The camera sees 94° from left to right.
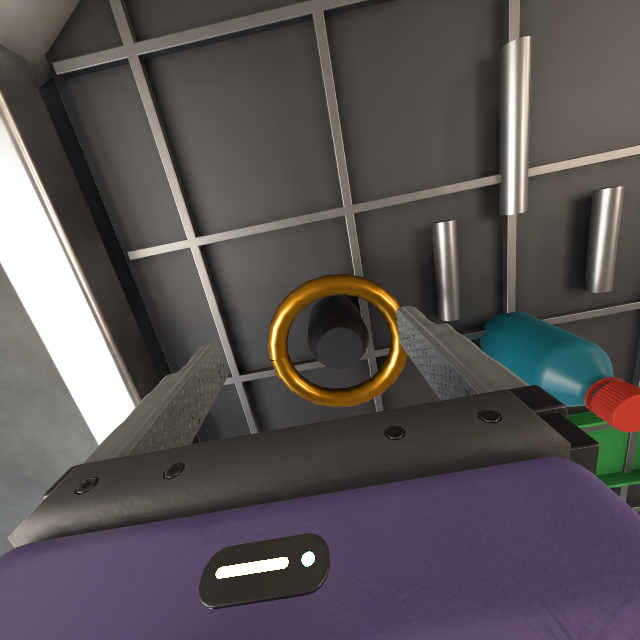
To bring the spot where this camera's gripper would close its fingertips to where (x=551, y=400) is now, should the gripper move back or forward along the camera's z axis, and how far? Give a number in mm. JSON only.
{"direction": "back", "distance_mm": 107}

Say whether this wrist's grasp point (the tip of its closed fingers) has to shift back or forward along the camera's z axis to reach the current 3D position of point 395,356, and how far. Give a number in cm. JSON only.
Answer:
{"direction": "forward", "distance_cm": 5.3}

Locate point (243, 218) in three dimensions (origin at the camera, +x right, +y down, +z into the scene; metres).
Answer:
(-0.068, -0.091, 0.265)

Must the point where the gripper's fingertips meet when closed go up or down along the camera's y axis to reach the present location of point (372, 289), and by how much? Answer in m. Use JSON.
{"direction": "up", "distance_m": 0.037}

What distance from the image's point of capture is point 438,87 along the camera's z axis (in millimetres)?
236

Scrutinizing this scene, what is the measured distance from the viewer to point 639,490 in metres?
0.376

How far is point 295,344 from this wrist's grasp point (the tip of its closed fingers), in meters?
0.122

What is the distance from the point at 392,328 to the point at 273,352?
95mm

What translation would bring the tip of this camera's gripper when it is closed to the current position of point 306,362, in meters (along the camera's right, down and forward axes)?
(-0.007, 0.029, 0.119)

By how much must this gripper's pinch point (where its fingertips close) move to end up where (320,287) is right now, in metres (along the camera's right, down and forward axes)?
(0.007, -0.038, 0.033)

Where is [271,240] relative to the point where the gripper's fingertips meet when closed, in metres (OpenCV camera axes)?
(-0.038, -0.087, 0.087)

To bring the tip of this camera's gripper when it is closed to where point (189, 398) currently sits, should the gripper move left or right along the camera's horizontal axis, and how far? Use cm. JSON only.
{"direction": "left", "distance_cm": 5.4}

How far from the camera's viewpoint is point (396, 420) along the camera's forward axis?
0.069 m

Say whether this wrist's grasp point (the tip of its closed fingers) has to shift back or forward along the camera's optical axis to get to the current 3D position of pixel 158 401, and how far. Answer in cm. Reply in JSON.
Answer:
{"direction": "back", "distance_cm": 6.3}

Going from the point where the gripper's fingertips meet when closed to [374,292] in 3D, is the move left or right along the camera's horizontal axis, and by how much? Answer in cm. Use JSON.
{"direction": "right", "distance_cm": 4.7}

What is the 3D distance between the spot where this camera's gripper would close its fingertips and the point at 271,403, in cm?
16.8

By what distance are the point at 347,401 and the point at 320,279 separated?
0.345 feet

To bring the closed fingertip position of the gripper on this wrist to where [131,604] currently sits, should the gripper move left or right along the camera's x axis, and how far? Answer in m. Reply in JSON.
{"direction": "left", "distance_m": 0.020}

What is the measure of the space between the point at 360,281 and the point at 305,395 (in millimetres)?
104

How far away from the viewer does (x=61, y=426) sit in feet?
4.108
